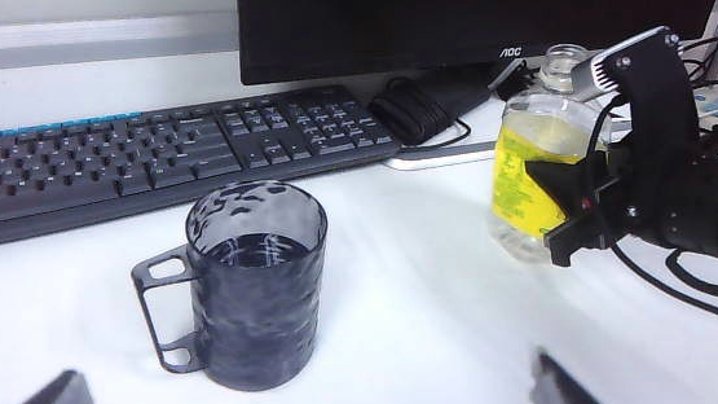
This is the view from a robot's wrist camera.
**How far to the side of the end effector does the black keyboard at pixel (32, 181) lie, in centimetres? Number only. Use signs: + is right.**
-24.6

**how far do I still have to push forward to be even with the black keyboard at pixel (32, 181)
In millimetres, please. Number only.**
313

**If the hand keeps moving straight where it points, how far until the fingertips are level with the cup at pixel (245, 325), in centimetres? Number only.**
16.0

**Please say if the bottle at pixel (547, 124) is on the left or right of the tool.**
right

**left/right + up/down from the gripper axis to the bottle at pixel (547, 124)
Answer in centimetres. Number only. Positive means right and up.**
[13.4, -10.7]

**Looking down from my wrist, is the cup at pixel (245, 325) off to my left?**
yes

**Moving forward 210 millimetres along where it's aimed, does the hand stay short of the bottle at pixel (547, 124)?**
yes

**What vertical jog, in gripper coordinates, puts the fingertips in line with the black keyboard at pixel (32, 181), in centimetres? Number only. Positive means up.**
-16.3

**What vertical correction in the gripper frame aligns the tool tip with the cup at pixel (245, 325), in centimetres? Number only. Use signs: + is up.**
-15.4

